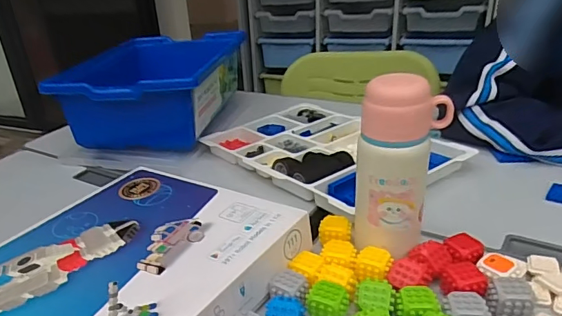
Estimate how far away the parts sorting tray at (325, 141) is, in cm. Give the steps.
Edge pixels: (199, 139), (476, 153)
Actual span ≈ 46.7 cm
Span in the image = √((476 - 199)² + (153 - 139)²) = 277 px
Focal length ≈ 460 px
Depth = focal length · actual span / span in the image = 460 · 46.7 / 277 = 77.6 cm
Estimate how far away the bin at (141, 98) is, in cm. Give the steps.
Edge pixels: (39, 92), (238, 77)
Actual span ≈ 41.5 cm
Span in the image = √((238 - 39)² + (92 - 77)²) = 200 px
Depth = focal length · actual span / span in the image = 460 · 41.5 / 200 = 95.5 cm
